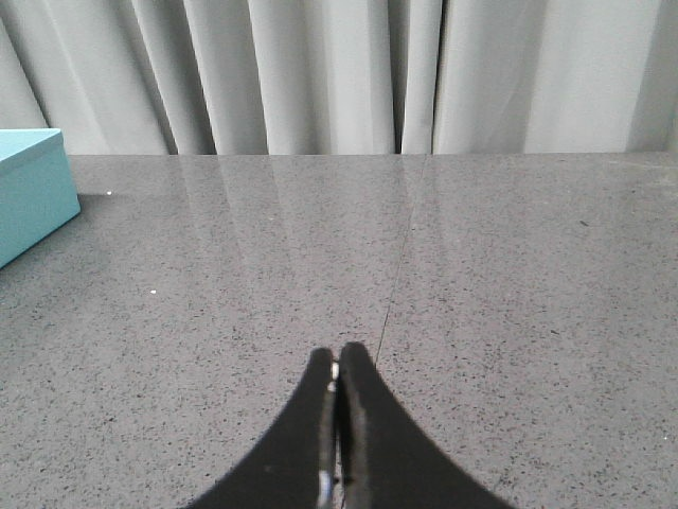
Between the spot at (x=99, y=480) and the spot at (x=452, y=327), what's the distance?
a. 59.9cm
b. 39.1cm
c. 25.5cm
d. 91.9cm
c
Between the spot at (x=157, y=467) and the spot at (x=122, y=396), what's the distance?
a. 7.3cm
b. 3.9cm
a
Between the spot at (x=136, y=68) and the spot at (x=329, y=59), what's the distance?
a. 29.6cm
b. 64.9cm
a
